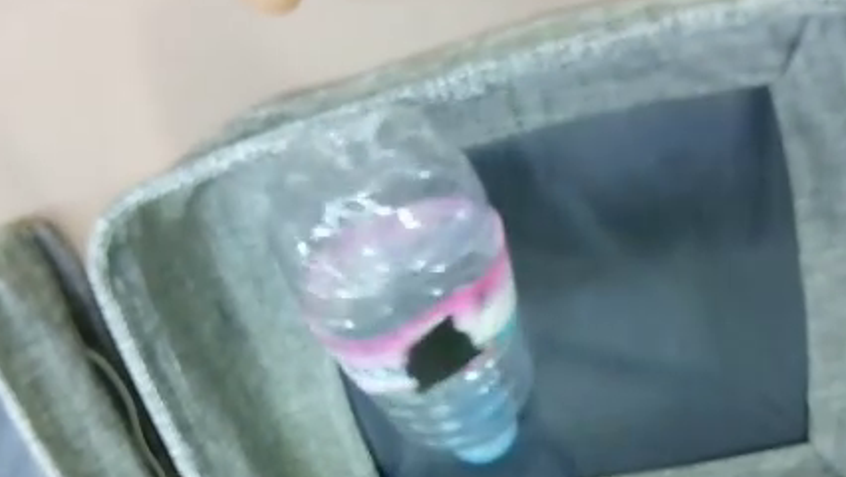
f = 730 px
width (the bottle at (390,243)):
6.1 centimeters.
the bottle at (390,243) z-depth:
19.4 centimeters.
